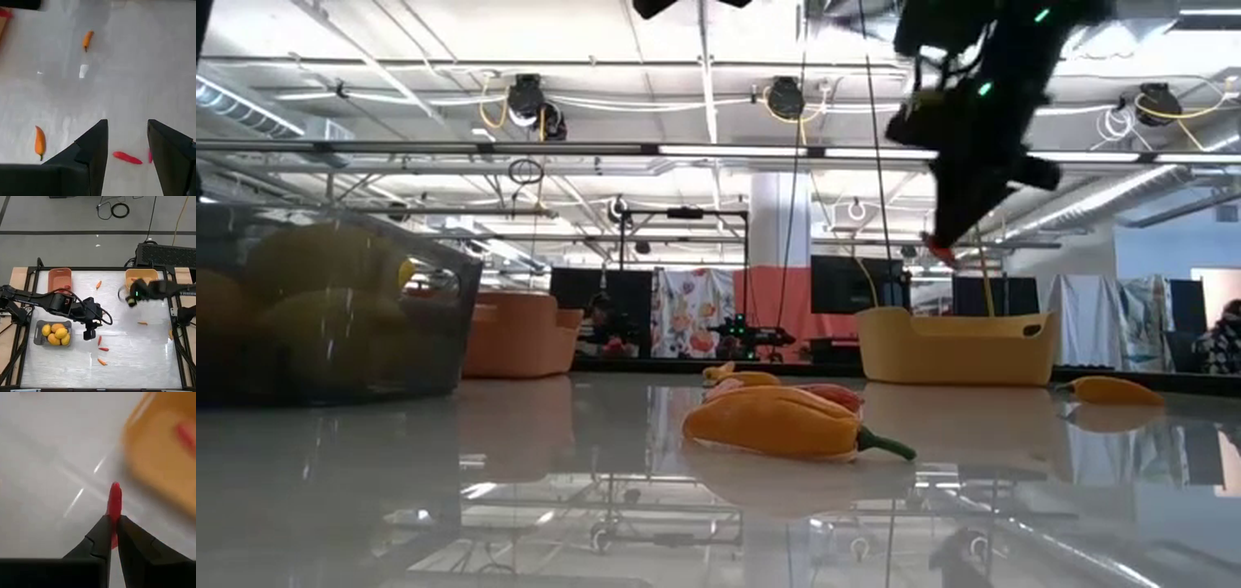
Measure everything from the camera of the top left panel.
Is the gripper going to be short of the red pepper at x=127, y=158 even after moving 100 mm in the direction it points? yes
